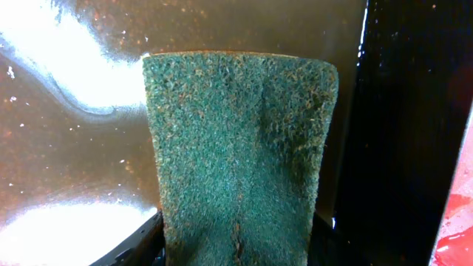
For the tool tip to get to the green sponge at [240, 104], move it zero inches to the right, two inches up and zero inches back.
